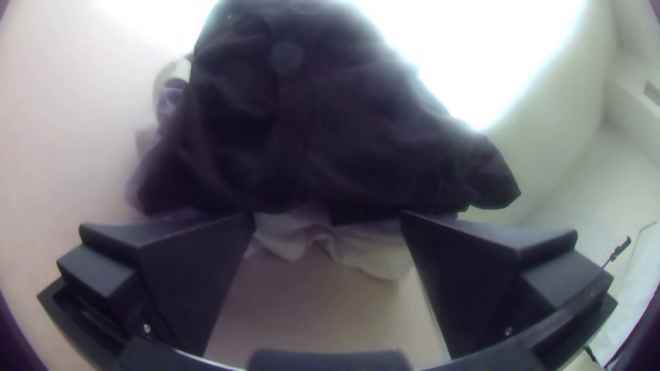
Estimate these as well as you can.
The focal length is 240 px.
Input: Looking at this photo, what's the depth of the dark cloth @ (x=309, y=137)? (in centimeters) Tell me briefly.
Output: Seen from the camera, the dark cloth @ (x=309, y=137) lies at a depth of 13.7 centimeters.
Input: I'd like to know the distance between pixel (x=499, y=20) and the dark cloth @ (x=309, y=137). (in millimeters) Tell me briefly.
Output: The real-world distance between pixel (x=499, y=20) and the dark cloth @ (x=309, y=137) is approximately 759 millimeters.
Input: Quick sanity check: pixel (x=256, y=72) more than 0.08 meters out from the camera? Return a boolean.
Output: True
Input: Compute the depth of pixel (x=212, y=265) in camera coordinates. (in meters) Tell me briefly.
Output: Measured from the camera, pixel (x=212, y=265) is 0.068 meters away.
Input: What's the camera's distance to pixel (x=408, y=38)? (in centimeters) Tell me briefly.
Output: The distance between the lens and pixel (x=408, y=38) is 55.3 centimeters.
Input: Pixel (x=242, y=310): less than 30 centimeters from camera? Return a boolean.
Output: True
